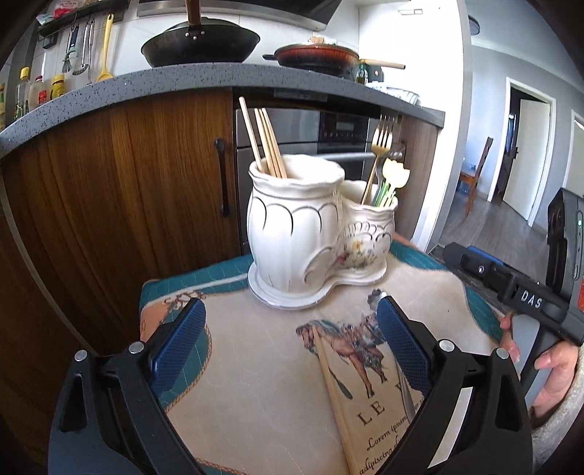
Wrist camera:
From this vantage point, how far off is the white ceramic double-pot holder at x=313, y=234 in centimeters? 18.6 cm
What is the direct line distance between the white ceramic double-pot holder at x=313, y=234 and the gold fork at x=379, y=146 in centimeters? 18.6 cm
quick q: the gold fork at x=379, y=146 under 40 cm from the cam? Yes
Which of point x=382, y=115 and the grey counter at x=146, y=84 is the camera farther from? Point x=382, y=115
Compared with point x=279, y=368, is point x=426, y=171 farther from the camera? Yes
